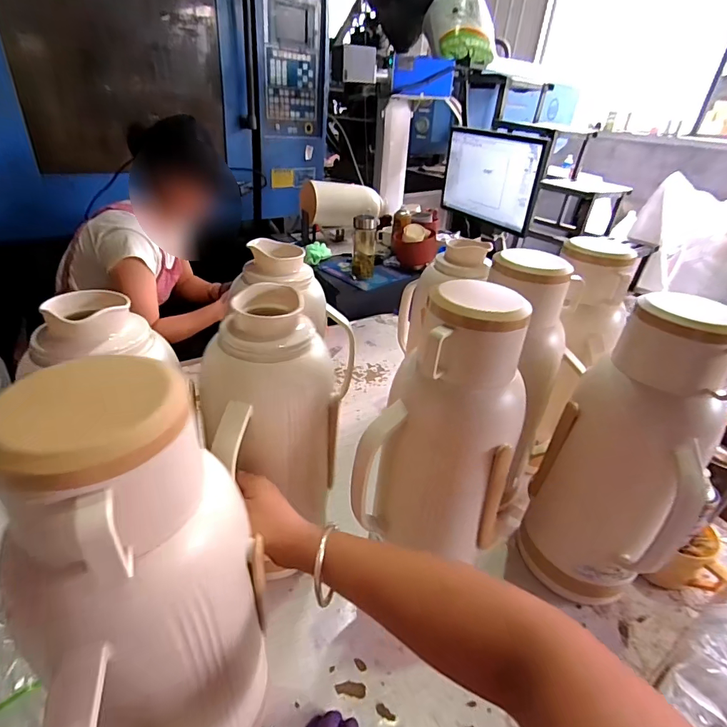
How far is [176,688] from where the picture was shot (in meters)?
0.28

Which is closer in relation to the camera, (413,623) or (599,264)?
(413,623)

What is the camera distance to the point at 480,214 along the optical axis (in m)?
1.54

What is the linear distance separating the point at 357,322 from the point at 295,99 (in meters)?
1.04

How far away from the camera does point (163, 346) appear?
1.487ft

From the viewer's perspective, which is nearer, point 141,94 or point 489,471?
point 489,471

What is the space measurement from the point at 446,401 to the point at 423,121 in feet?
8.48

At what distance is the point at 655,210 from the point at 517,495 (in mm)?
2334

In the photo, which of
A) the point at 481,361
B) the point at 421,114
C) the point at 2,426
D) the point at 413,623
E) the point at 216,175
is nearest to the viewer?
the point at 2,426

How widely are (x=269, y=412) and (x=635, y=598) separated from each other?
0.59 meters

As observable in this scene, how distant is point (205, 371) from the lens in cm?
46.5

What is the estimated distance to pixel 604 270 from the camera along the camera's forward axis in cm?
61.7

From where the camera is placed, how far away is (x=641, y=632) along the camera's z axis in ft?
1.84

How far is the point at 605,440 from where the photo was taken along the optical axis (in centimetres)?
52.0

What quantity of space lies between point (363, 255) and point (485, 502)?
98.4cm

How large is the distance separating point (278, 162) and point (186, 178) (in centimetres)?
68.9

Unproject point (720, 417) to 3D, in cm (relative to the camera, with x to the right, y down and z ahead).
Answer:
(38.1, 5.7, 44.9)

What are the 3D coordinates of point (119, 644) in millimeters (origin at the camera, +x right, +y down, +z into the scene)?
(-138, 159, 238)

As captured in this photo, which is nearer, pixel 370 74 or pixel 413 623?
pixel 413 623

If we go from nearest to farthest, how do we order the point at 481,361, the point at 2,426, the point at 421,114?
the point at 2,426, the point at 481,361, the point at 421,114

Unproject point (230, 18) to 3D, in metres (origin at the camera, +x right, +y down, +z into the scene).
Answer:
(-0.441, -1.140, 1.395)

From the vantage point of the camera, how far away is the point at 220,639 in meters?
0.29

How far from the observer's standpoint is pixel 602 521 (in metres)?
0.55
